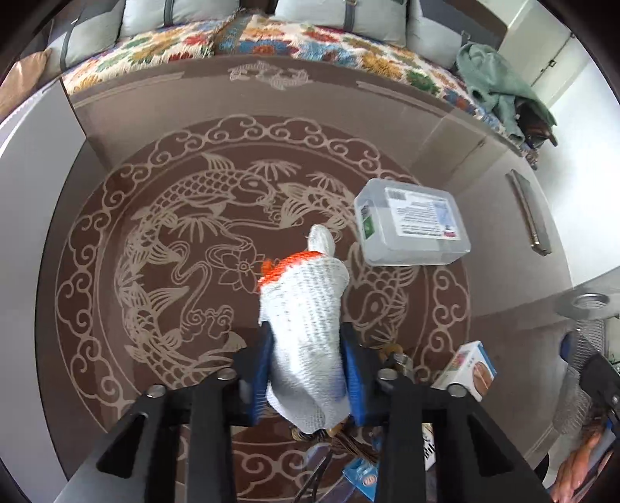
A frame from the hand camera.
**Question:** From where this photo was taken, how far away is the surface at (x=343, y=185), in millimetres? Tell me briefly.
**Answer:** About 195 mm.

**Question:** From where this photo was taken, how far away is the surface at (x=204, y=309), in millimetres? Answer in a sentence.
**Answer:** That's 143 mm.

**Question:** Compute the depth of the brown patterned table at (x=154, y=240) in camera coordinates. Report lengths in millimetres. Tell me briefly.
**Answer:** Looks like 150 mm.

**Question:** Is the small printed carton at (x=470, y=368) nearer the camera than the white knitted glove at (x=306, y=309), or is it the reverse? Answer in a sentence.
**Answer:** The white knitted glove is closer.

